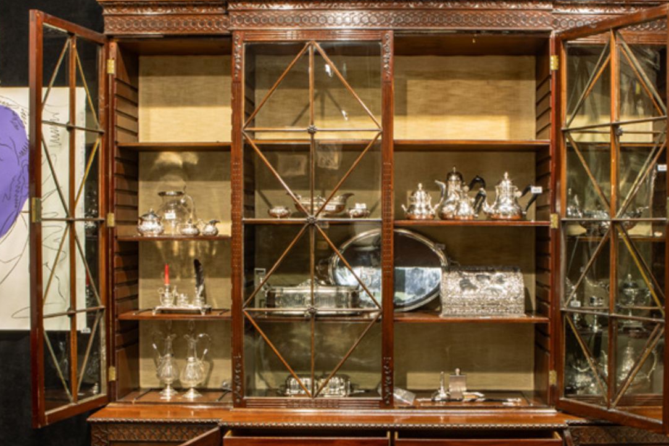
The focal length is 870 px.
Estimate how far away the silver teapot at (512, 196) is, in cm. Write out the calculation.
Edge pixels: (509, 174), (485, 214)
Actual size: about 19.3 cm
Size in pixels = sqrt((509 - 485)^2 + (214 - 174)^2) = 47 px
Depth = focal length * actual size / size in pixels = 870 * 19.3 / 47 = 357.3 cm
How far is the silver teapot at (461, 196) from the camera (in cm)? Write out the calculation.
Edge pixels: (453, 166), (453, 220)
Actual size: about 22.1 cm
Size in pixels = 220 - 166 = 54 px
Depth = focal length * actual size / size in pixels = 870 * 22.1 / 54 = 356.1 cm
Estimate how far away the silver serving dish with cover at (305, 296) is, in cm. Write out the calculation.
Edge pixels: (266, 297), (356, 298)
Actual size: about 36.8 cm
Size in pixels = sqrt((356 - 266)^2 + (298 - 297)^2) = 90 px
Depth = focal length * actual size / size in pixels = 870 * 36.8 / 90 = 355.7 cm
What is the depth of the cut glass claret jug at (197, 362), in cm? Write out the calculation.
Edge pixels: (200, 333), (190, 400)
Actual size: about 29.7 cm
Size in pixels = sqrt((200 - 190)^2 + (400 - 333)^2) = 68 px
Depth = focal length * actual size / size in pixels = 870 * 29.7 / 68 = 380.0 cm
